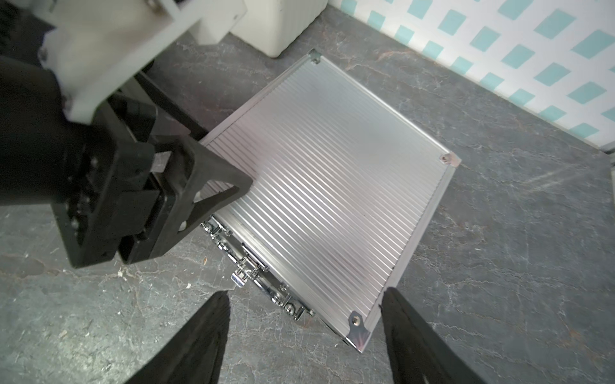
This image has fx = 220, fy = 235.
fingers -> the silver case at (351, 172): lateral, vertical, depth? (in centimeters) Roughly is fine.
5 centimetres right, 0 centimetres up, 13 centimetres forward

